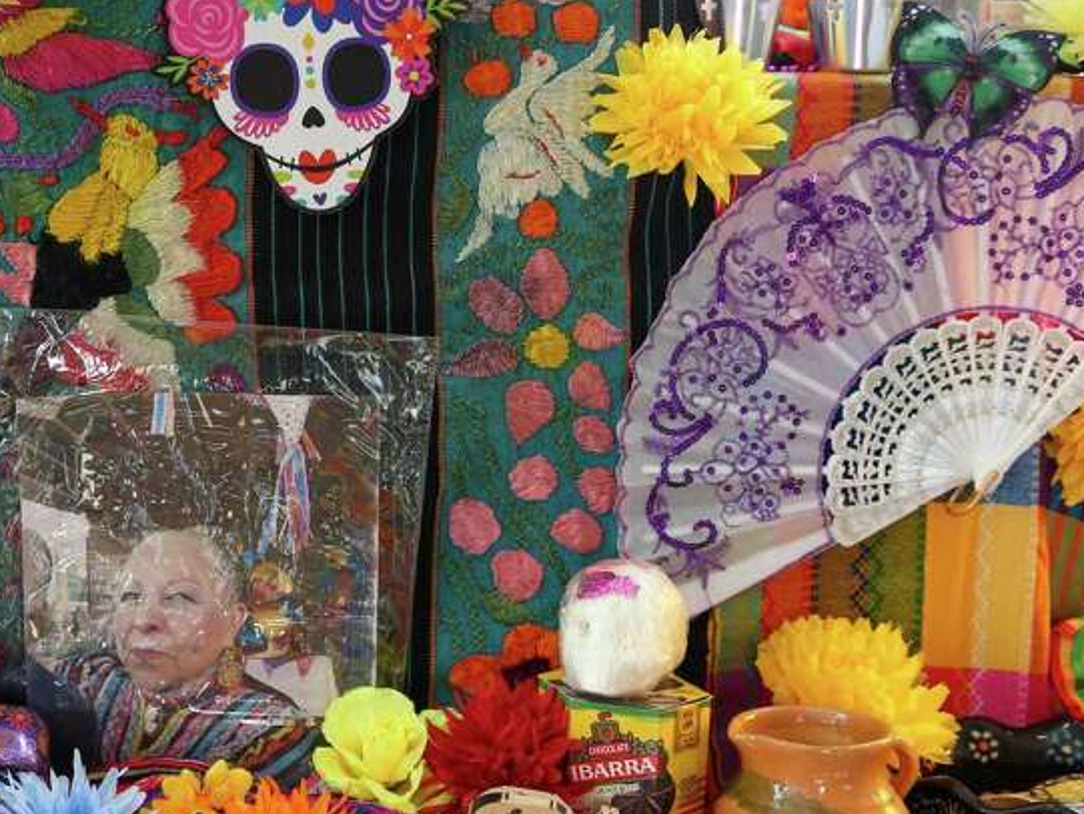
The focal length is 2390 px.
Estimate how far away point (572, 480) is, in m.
1.409
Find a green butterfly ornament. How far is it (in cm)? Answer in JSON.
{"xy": [968, 69], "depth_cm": 137.4}
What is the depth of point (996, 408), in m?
1.376
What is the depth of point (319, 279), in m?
1.407
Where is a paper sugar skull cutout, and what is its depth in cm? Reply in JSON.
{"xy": [307, 45], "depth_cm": 139.2}
